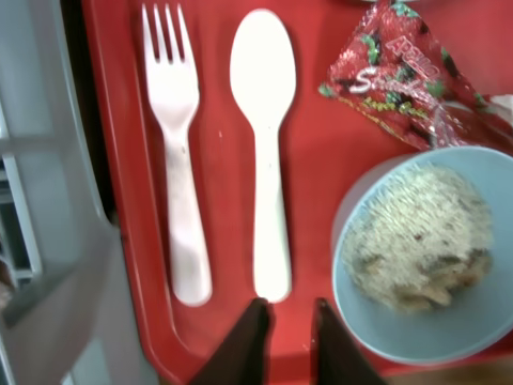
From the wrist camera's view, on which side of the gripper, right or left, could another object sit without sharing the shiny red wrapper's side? left
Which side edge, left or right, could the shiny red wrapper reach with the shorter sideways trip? right
